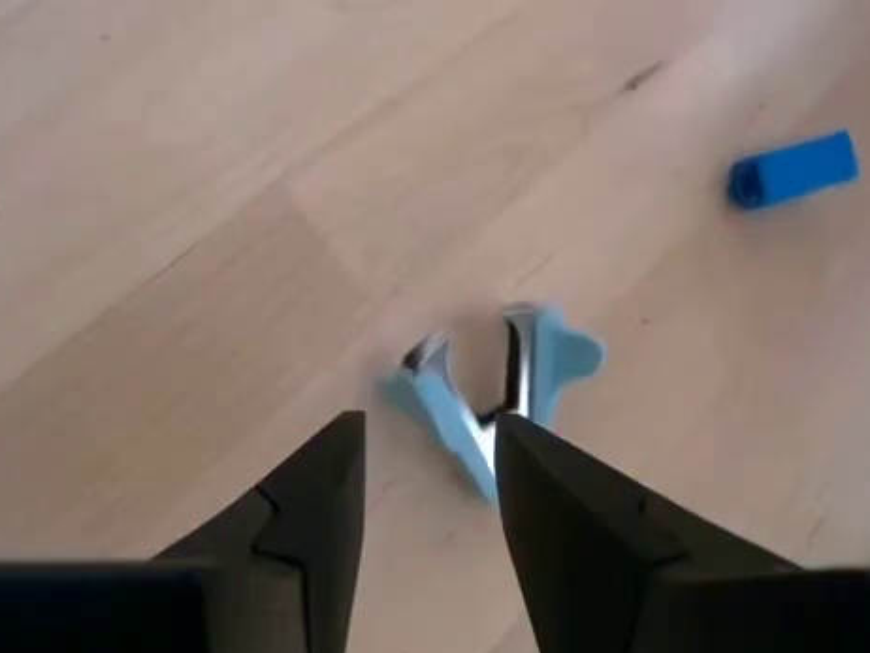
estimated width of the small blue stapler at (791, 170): 1.7 cm
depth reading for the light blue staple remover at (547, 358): 17.5 cm
